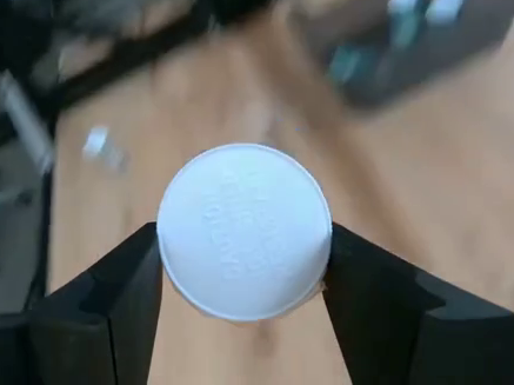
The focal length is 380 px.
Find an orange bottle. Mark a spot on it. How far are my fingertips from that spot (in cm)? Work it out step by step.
Where the fingertips would meet: pixel (247, 237), depth ≈ 10.9 cm
Orange bottle: pixel (245, 231), depth ≈ 9.5 cm
Forward = object depth − fingertip depth = 9.5 − 10.9 = -1.4 cm
Right of the fingertips ≈ -0.2 cm
Down from the fingertips ≈ -0.4 cm
Total distance = √(forward² + right² + down²) = √((-1.4)² + (-0.2)² + (-0.4)²) = 1.5 cm
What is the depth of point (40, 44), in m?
0.554
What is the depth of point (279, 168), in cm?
9.9
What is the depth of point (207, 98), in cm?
52.0
